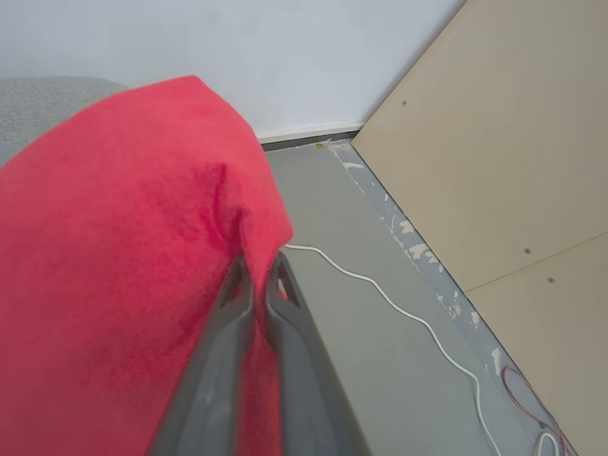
### what's the gap in depth from the spot at pixel (444, 370) to the spot at pixel (326, 147)
Use centimeters. Digits only.
28.3

### What's farther from the viewpoint: the spot at pixel (88, 65) or the spot at pixel (607, 87)?
spot at pixel (607, 87)

### what is distance of the spot at pixel (479, 230) to the camera
Use centimeters. Digits only.
76.8

### what is distance of the spot at pixel (575, 339) to the camera
Use centimeters. Digits only.
66.2

### From the spot at pixel (444, 370), how far is the spot at pixel (326, 147) in centimeters? Digits only.
67.8

### how far away is the spot at pixel (352, 332) from the camera in this shot
Use centimeters. Digits only.
64.6

